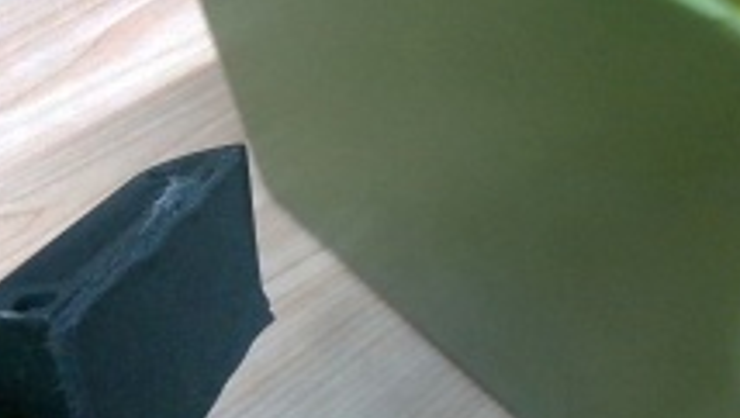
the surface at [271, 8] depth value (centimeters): 14.8
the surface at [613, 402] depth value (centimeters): 13.0
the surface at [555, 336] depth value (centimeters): 13.3
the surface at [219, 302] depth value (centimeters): 8.9
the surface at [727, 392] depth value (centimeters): 9.9
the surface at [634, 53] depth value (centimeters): 7.7
